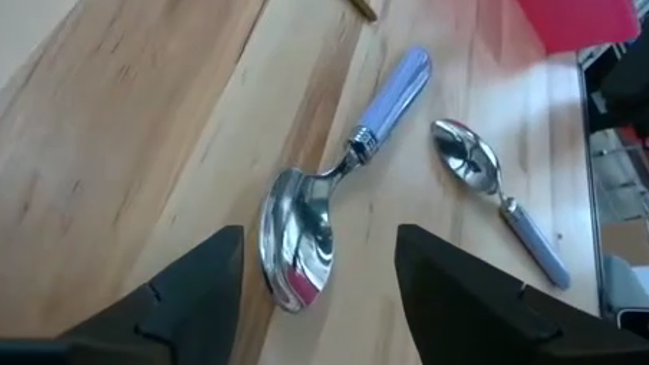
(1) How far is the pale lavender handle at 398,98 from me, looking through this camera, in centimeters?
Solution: About 19.8 centimeters from the camera.
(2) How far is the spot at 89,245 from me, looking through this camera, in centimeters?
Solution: About 9.6 centimeters from the camera.
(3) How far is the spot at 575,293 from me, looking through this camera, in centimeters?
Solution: About 34.9 centimeters from the camera.
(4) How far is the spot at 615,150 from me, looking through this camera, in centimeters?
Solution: About 379.8 centimeters from the camera.
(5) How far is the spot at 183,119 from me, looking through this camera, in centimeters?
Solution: About 12.1 centimeters from the camera.
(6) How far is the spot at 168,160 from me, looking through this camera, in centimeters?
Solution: About 11.5 centimeters from the camera.
